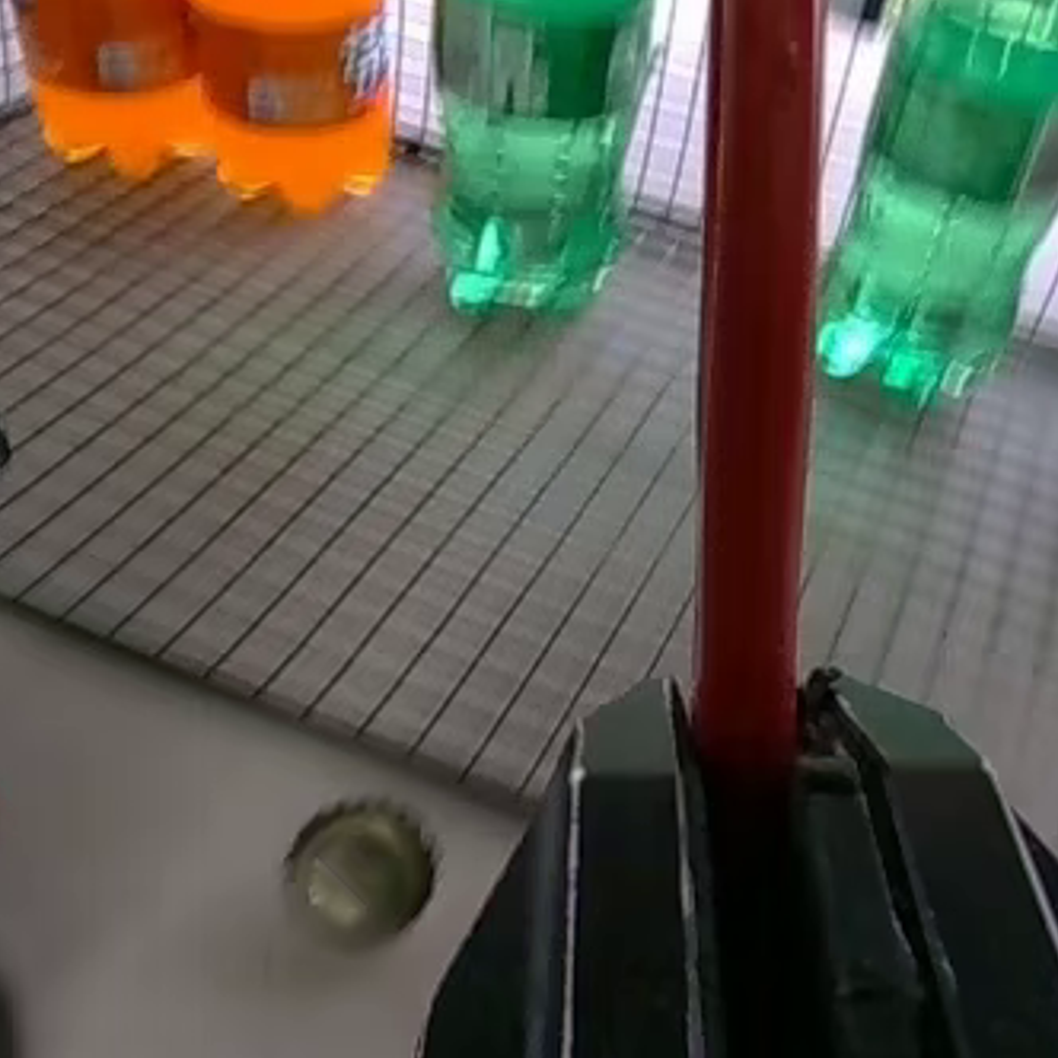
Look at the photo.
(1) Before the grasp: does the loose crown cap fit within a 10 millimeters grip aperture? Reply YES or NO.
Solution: NO
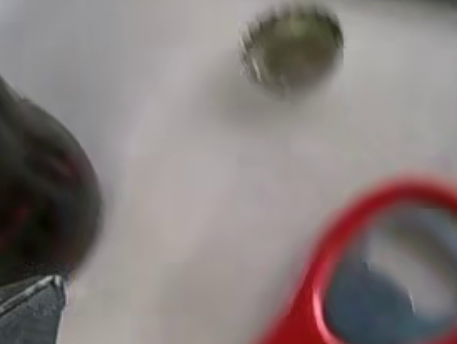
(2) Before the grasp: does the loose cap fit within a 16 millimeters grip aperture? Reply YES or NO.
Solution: NO
